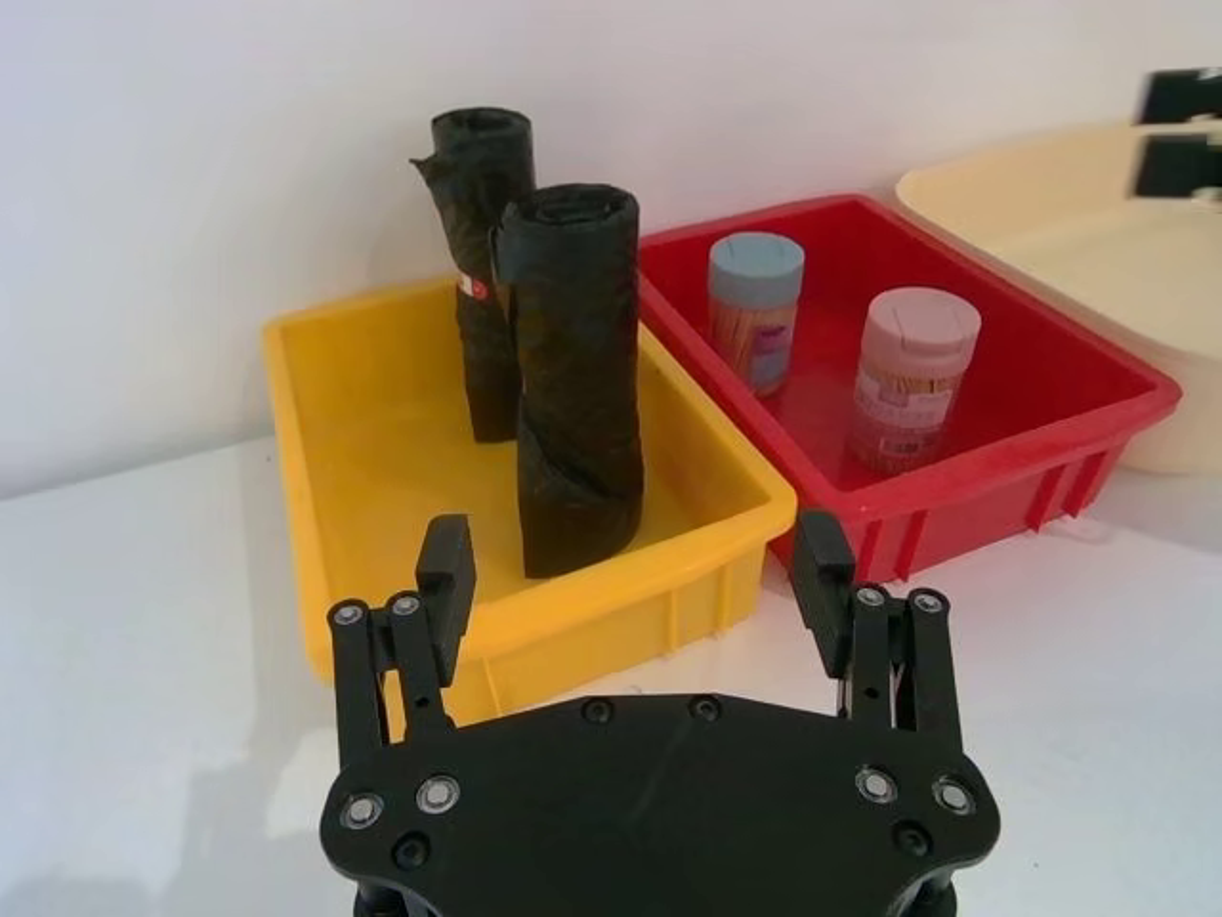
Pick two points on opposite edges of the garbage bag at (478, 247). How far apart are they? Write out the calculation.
Actual span ≈ 16.7 cm
Edge pixels: (469, 110), (493, 440)
Apparent span = √((493 - 469)² + (440 - 110)²) = 331 px
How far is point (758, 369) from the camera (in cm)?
42.2
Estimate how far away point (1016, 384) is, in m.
0.39
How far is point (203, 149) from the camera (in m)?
0.34
